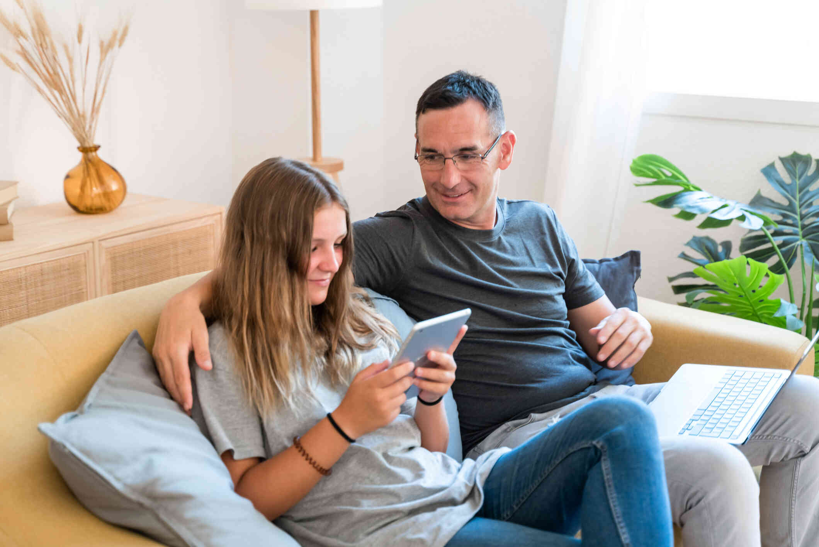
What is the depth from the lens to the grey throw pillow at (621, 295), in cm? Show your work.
Edges: (615, 256), (625, 385)
Actual size across the line of sight ≈ 34.7 cm
Size in the image = √((625 - 615)² + (385 - 256)²) = 129 px
Focal length ≈ 720 px
Depth = focal length × actual size / size in the image = 720 × 34.7 / 129 = 193.7 cm
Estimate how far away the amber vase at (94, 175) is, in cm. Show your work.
Edges: (94, 144), (94, 214)
Actual size across the line of sight ≈ 22.0 cm
Size in the image = 214 - 144 = 70 px
Depth = focal length × actual size / size in the image = 720 × 22.0 / 70 = 226.3 cm
